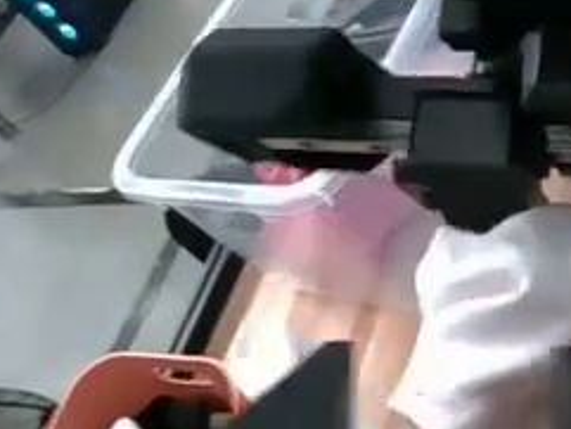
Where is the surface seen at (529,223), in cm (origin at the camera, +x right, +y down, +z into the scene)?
(4.6, 0.2, 14.0)

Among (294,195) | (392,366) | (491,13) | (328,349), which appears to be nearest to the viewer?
(328,349)

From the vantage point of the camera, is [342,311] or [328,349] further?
[342,311]

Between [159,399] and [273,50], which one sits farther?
[159,399]

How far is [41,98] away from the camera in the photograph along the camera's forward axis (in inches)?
142.21

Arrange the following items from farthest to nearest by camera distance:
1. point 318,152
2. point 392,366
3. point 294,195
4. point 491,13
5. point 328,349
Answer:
point 392,366 > point 294,195 > point 318,152 > point 491,13 > point 328,349

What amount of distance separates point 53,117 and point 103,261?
1.15m

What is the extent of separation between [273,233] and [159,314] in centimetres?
170.6

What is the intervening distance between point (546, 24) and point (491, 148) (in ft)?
0.09

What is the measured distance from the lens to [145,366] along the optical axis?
47.7 centimetres

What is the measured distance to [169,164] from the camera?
1.569 feet

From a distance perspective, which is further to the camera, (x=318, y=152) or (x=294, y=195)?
(x=294, y=195)

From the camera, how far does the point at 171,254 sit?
226.3 centimetres

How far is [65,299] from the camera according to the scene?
8.079ft

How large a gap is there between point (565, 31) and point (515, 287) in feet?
0.17

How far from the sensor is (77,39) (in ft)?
11.65

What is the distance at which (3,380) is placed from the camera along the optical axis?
7.831 ft

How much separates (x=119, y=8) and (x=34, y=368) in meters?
1.91

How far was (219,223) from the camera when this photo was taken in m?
0.46

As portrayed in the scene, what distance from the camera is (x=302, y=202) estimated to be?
0.36 m

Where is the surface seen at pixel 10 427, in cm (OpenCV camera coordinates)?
(-52.7, 41.5, 154.1)

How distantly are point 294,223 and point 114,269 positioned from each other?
2.04m

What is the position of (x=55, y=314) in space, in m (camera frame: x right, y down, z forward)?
(-0.693, 0.308, 2.441)
